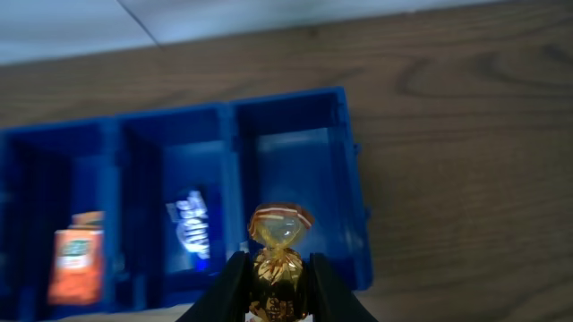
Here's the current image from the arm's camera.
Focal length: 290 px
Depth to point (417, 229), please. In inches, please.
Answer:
approximately 11.6 in
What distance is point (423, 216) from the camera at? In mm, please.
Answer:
approximately 298 mm
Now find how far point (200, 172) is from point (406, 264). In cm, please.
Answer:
approximately 23.2 cm
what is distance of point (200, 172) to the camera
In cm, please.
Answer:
approximately 31.9 cm
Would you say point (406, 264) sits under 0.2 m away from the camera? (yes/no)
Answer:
no
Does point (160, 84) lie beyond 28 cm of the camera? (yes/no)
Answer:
yes
